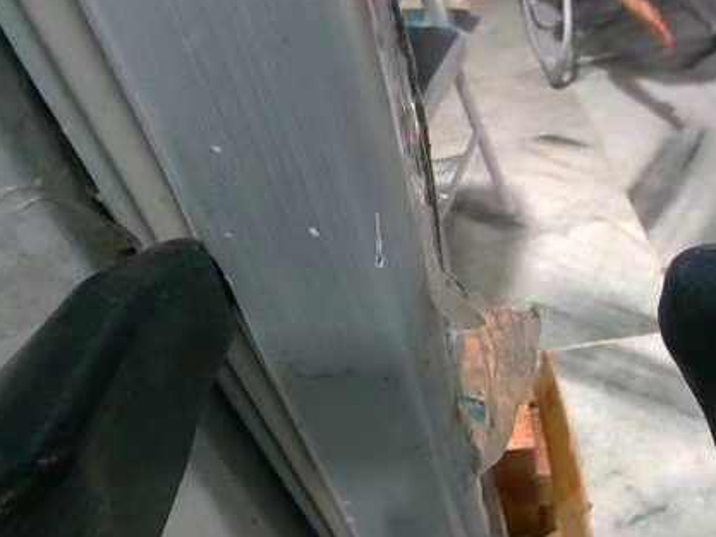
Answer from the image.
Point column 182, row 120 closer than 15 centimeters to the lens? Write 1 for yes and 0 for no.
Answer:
1
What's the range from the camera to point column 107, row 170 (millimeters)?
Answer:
Somewhere near 95 millimeters.
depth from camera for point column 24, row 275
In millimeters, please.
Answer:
107 millimeters, roughly.
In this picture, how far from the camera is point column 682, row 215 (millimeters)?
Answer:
1072 millimeters or so.
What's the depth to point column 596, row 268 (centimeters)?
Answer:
Approximately 104.3 centimeters.
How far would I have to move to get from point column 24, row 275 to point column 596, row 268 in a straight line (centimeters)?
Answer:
The distance is about 102.4 centimeters.
